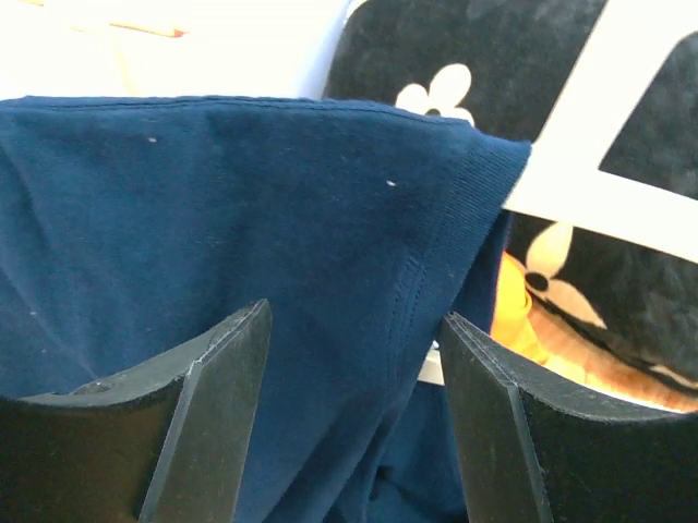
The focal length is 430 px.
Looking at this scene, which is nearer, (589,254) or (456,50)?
(589,254)

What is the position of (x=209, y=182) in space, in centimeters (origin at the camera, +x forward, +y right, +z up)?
(13.0, -4.5, 2.5)

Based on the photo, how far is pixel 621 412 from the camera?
0.211 ft

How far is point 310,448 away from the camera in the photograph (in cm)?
17.5

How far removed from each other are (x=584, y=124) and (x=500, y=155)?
340mm

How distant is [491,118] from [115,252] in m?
0.40

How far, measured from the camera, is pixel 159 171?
131mm

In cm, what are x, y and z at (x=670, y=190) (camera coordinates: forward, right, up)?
(35.5, 26.5, 6.4)

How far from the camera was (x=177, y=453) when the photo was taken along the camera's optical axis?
2.90 inches

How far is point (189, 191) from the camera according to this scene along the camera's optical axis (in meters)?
0.13

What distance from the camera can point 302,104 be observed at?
0.374ft

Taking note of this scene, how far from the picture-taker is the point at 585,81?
39.0cm

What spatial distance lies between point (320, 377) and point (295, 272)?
0.04 metres

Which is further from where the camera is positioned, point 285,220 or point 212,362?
point 285,220

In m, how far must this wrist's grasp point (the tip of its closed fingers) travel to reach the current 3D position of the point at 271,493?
0.10

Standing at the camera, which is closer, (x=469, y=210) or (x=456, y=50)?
(x=469, y=210)

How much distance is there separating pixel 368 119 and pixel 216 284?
0.08 meters

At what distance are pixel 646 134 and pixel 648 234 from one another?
1.019 feet

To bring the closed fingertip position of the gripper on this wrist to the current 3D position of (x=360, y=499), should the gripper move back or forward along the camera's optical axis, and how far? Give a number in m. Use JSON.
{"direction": "forward", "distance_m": 0.043}

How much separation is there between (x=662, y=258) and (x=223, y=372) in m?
0.41

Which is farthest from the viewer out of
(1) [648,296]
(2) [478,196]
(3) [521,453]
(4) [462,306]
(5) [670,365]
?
(5) [670,365]

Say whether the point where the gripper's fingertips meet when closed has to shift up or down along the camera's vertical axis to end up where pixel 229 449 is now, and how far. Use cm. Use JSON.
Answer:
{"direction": "down", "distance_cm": 2.7}

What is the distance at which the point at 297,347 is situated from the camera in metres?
0.16

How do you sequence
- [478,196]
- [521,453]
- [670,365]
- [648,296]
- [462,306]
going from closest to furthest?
[521,453] → [478,196] → [462,306] → [648,296] → [670,365]

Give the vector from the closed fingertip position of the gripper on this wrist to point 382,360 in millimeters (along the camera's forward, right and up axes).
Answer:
(1, 10, -15)

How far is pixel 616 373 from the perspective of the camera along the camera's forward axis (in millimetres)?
492

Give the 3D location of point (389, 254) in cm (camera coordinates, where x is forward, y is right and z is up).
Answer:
(13.4, 1.1, 0.3)
